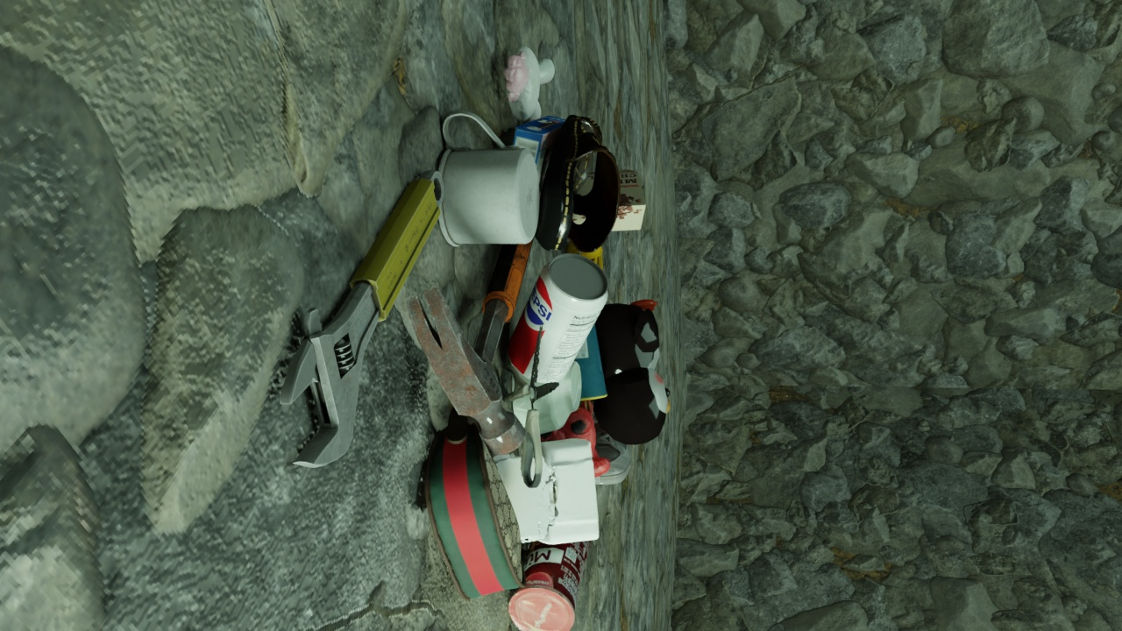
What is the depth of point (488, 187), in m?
0.64
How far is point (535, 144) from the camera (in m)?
0.86
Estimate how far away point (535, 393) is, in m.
0.75
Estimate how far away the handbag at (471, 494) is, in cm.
68.2
